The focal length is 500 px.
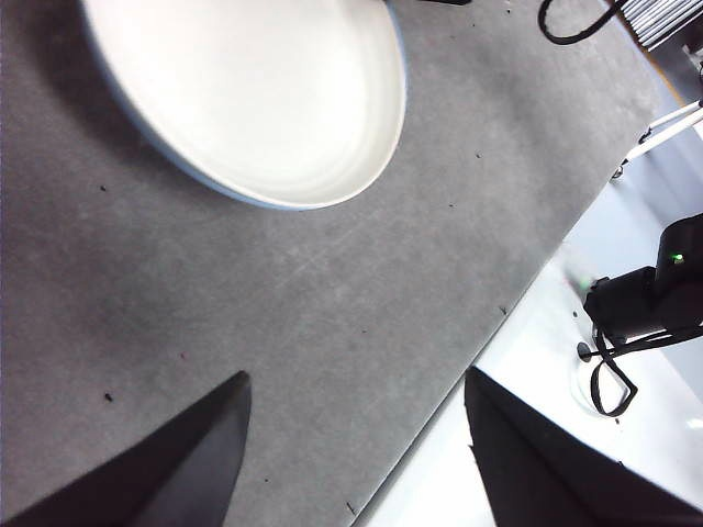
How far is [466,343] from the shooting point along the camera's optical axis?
0.41 m

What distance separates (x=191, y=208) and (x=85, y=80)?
100mm

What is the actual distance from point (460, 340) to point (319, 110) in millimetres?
214

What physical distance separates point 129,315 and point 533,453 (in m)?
0.25

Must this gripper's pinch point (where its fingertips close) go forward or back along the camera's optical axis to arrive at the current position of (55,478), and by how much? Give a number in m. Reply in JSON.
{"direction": "forward", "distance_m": 0.117}

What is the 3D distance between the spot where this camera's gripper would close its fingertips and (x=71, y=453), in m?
0.20

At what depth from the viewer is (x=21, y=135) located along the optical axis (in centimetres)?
28.0

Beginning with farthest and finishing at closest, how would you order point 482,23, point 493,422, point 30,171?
point 482,23
point 30,171
point 493,422

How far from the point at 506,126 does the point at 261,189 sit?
0.34 meters

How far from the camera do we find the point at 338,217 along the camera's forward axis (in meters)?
0.38

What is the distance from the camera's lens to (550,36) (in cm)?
65.7

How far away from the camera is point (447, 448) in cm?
36.7

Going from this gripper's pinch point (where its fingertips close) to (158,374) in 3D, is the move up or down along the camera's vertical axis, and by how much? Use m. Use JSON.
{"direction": "down", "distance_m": 0.032}

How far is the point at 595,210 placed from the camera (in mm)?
642

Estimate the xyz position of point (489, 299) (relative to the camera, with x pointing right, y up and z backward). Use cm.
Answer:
(11.5, -3.1, -44.4)

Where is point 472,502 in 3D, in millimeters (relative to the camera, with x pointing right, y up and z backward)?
(82, -172, -362)

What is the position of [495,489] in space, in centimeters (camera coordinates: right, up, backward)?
(2.7, -4.5, -10.1)

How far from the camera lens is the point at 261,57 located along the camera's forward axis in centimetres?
34.7

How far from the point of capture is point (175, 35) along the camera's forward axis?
0.33 metres

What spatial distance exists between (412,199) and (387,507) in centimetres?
24.3

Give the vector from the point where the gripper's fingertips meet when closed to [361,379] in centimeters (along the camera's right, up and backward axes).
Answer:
(0.1, -5.1, -22.5)

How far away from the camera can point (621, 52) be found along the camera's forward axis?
79.3 cm

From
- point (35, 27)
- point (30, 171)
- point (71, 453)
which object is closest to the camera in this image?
point (71, 453)

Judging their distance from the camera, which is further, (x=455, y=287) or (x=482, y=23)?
(x=482, y=23)

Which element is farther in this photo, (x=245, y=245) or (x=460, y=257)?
(x=460, y=257)

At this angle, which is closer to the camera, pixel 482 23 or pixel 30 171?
pixel 30 171
